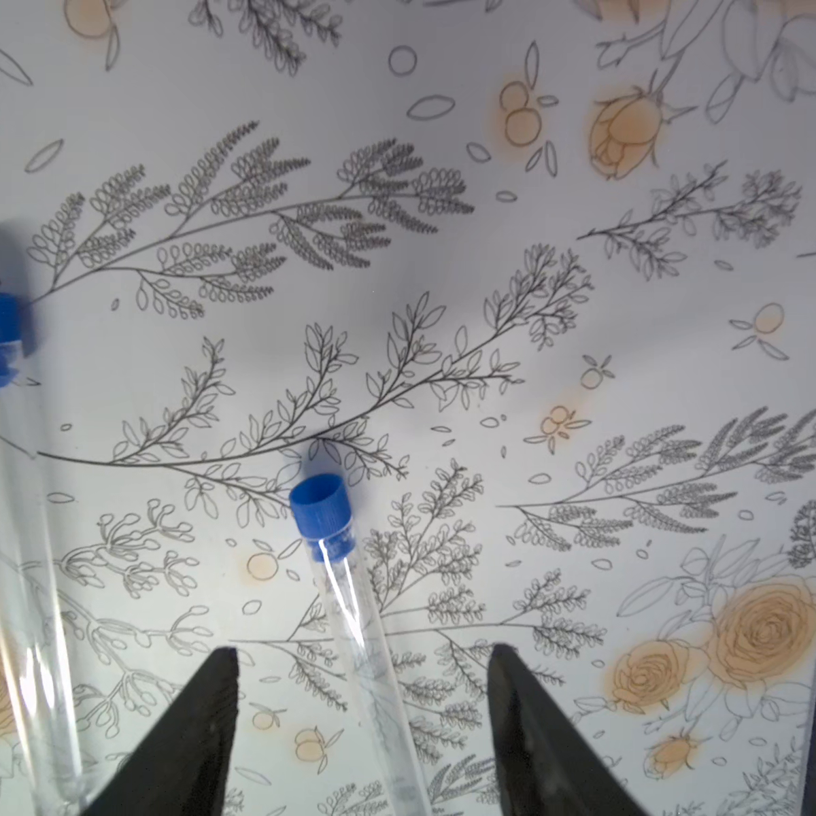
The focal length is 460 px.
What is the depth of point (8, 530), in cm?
12.8
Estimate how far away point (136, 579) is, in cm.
13.5
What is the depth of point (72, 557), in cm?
13.2
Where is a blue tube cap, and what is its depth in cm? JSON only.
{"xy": [319, 500], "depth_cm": 12.2}
